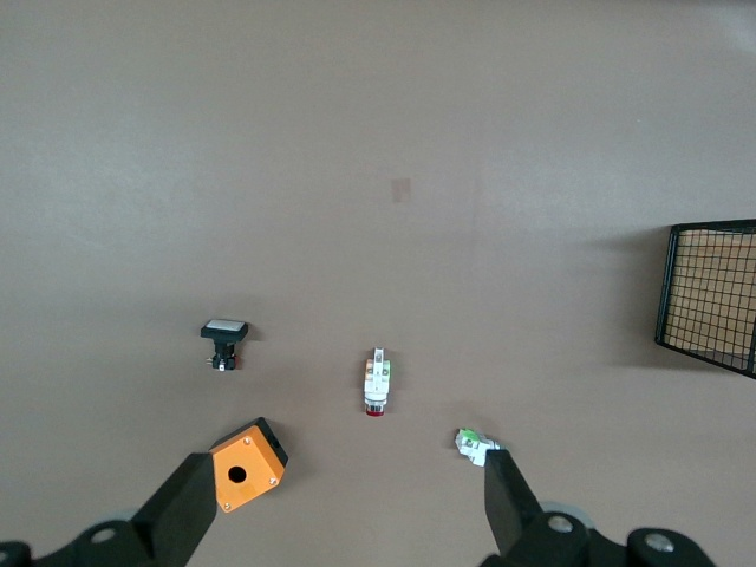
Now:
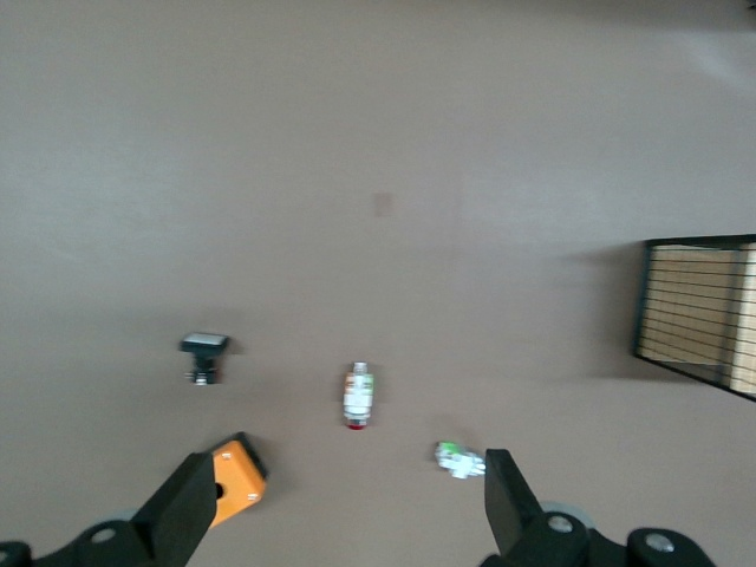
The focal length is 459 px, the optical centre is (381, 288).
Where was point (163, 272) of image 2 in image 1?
[183, 259]
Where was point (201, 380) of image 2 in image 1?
[221, 366]
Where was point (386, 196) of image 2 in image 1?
[405, 182]
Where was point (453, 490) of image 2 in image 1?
[472, 478]
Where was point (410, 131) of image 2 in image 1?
[429, 115]
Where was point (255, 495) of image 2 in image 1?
[275, 479]
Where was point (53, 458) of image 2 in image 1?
[80, 441]
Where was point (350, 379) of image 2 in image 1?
[369, 366]
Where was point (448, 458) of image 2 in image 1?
[467, 446]
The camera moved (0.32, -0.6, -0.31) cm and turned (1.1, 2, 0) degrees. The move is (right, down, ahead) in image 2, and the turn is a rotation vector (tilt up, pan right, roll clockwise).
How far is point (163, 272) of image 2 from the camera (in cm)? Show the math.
Match in image 1: (183, 259)
Lens distortion: small
Without the rotation = (183, 259) rotated by (-1.1, -2, 0) degrees = (164, 267)
Parallax in y = 267 - 272 = -5 px, too small to triangulate
Depth ≈ 57.6 cm
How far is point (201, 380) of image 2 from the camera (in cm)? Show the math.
Match in image 1: (221, 366)
Lens distortion: small
Without the rotation = (221, 366) rotated by (-1.1, -2, 0) degrees = (202, 376)
Parallax in y = 376 - 380 = -4 px, too small to triangulate
Depth ≈ 57.3 cm
